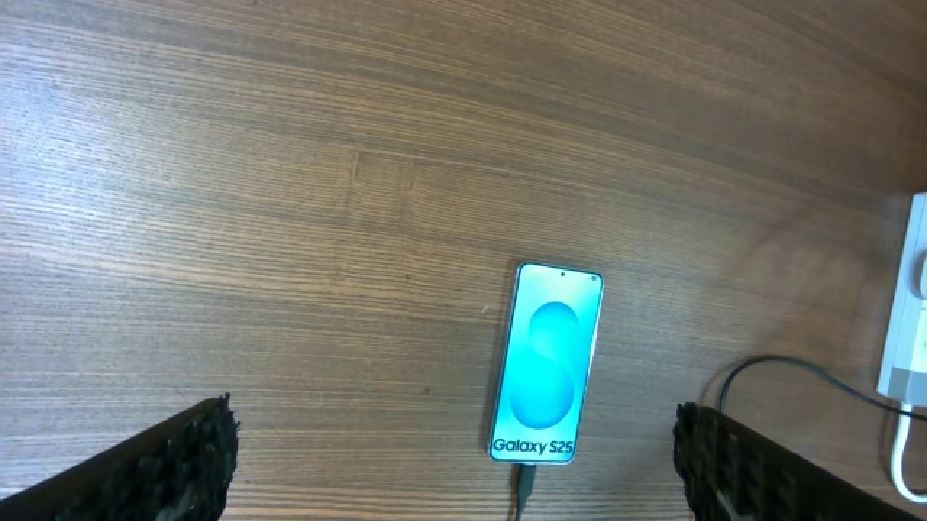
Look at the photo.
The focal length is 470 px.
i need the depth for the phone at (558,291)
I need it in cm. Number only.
34.3
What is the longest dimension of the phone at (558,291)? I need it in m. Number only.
0.145
